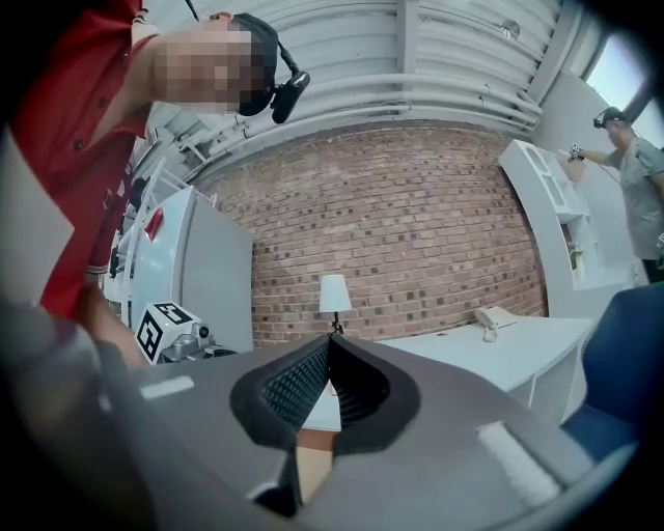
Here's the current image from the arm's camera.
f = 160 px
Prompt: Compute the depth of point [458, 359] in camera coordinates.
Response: Its depth is about 40.8 centimeters.

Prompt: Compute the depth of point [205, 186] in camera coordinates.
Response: Its depth is about 148.8 centimeters.

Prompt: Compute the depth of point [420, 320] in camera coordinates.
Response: Its depth is about 80.8 centimeters.

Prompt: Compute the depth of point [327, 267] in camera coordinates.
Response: Its depth is about 98.3 centimeters.

